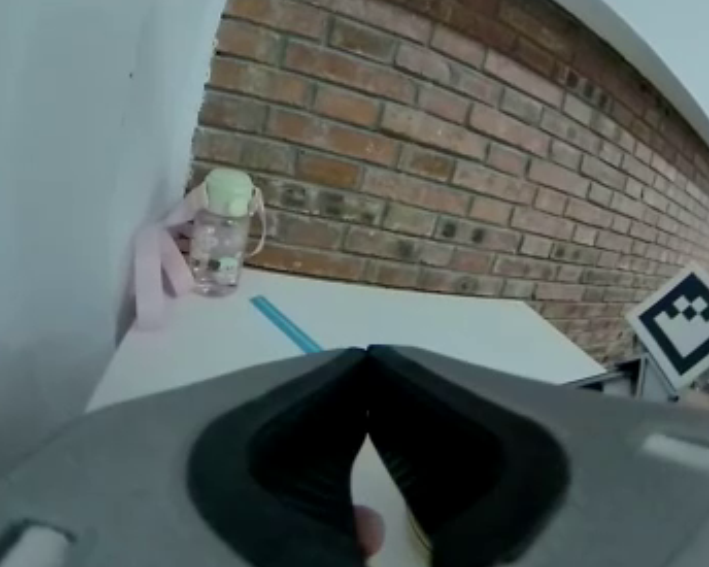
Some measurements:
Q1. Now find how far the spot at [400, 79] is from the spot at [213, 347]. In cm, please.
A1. about 50.9 centimetres

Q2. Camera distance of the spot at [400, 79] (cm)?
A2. about 45.7 centimetres

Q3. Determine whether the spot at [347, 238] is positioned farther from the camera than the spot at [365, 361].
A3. yes

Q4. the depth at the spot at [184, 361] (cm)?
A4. about 34.4 centimetres

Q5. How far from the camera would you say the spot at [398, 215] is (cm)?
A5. about 58.5 centimetres

